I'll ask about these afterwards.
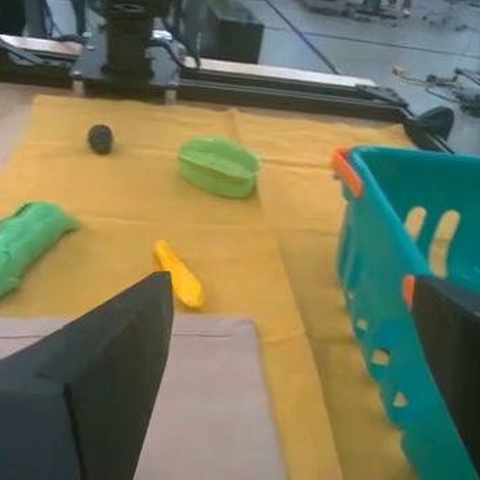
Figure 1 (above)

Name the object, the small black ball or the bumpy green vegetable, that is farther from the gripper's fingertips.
the small black ball
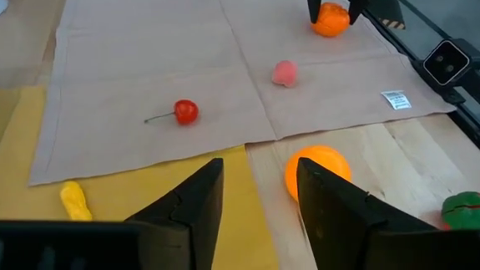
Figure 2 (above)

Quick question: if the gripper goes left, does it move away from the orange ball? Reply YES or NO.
YES
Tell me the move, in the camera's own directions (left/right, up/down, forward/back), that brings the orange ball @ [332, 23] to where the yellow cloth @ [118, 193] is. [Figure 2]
23.7 cm to the left, 19.9 cm down, 14.6 cm back
